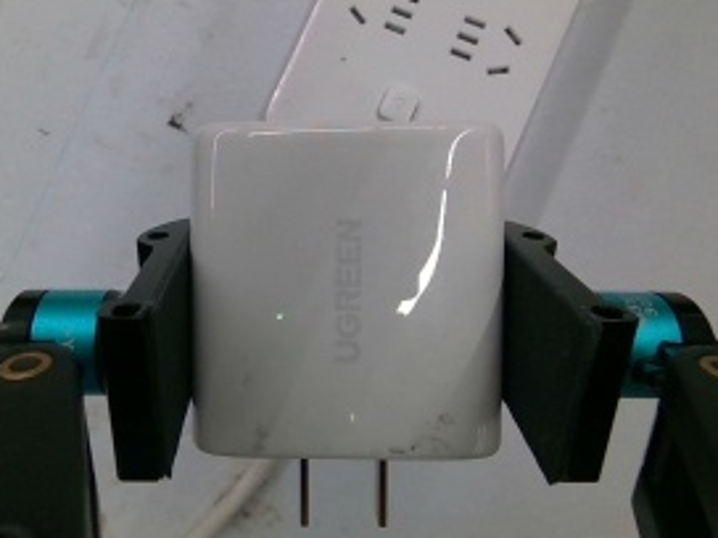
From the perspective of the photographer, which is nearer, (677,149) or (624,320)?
(624,320)

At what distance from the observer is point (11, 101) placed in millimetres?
226

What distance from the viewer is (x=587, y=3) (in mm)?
245

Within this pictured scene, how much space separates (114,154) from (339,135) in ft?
0.56

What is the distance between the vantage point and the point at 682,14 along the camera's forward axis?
24.7 centimetres

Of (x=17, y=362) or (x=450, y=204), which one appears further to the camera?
(x=450, y=204)

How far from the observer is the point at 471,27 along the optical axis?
0.21 meters

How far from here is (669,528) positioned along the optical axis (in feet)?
0.24

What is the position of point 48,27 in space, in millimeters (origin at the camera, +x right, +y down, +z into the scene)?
(-135, -105, 230)

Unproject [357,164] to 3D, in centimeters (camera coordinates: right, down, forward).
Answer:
(0.0, -1.6, 9.0)

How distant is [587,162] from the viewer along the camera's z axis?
0.24 metres

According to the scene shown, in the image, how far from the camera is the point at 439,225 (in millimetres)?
92

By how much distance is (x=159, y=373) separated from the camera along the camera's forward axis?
7.5cm

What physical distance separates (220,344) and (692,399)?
6.4 centimetres

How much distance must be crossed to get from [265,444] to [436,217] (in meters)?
0.05

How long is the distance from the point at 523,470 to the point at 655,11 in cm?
19.2

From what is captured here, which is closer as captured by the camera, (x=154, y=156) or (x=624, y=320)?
(x=624, y=320)

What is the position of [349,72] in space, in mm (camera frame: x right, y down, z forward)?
(-4, -71, 206)

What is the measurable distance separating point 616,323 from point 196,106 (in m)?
0.20

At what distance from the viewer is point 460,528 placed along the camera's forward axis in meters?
0.22

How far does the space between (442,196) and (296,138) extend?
0.03 metres

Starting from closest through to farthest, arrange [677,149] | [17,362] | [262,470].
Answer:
[17,362], [262,470], [677,149]

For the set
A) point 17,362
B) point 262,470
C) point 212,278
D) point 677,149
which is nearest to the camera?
point 17,362
